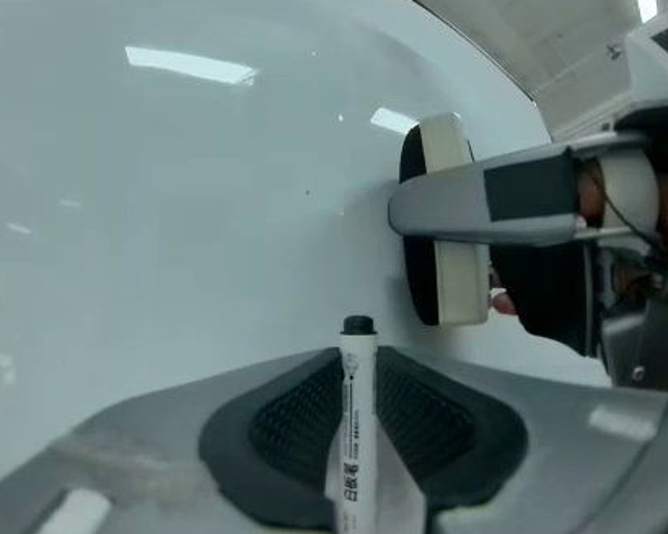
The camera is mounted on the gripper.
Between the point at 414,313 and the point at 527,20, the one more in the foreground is the point at 414,313.
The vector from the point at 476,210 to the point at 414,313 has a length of 8.6 cm.
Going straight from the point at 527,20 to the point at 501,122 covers 183.9 cm.
